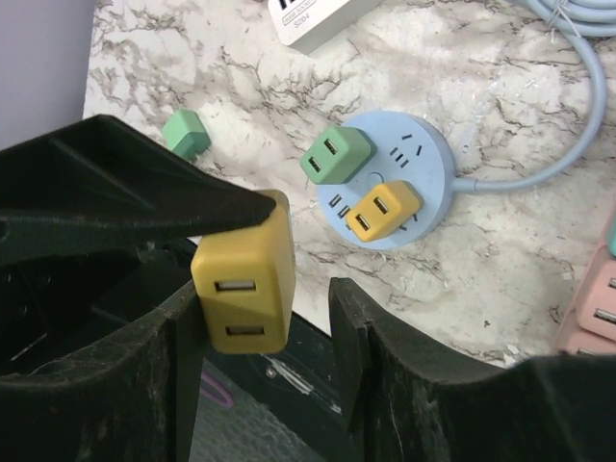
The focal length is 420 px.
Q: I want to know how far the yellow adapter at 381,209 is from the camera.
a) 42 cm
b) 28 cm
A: b
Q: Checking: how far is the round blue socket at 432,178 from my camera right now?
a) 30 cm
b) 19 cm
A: a
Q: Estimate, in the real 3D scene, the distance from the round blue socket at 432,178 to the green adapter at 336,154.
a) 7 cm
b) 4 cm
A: a
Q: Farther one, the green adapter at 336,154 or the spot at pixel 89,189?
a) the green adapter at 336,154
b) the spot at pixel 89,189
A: a
